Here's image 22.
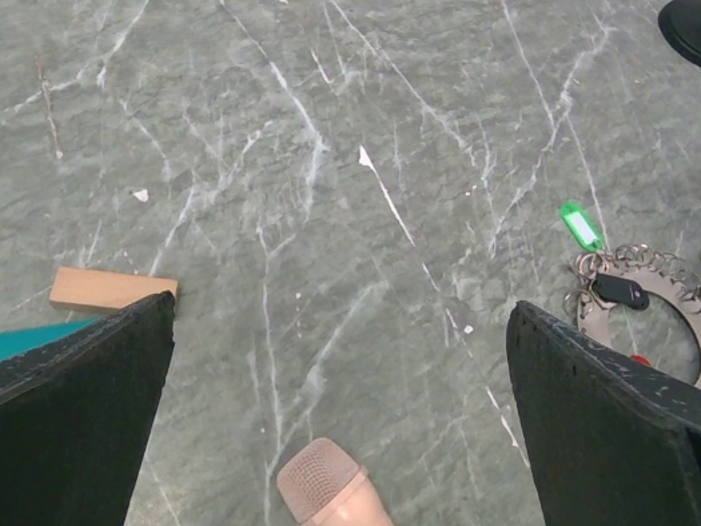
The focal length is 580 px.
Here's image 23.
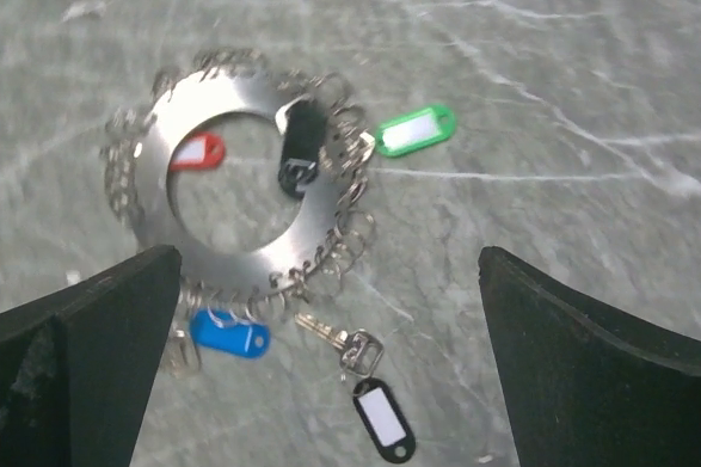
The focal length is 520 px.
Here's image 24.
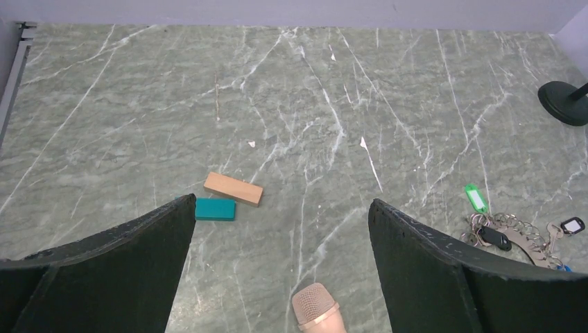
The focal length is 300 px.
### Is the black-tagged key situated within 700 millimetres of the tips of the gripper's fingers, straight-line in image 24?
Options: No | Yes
Yes

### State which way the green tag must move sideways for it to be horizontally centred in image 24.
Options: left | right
left

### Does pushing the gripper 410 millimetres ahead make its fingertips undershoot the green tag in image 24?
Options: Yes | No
No

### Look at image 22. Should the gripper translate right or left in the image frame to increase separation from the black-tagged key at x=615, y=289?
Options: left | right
left

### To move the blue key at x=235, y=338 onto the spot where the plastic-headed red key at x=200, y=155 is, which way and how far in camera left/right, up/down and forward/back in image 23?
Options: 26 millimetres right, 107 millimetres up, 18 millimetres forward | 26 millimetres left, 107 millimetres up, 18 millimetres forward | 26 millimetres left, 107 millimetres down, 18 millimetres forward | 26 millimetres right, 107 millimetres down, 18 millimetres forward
26 millimetres left, 107 millimetres up, 18 millimetres forward

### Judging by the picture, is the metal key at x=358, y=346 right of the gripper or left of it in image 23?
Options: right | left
right

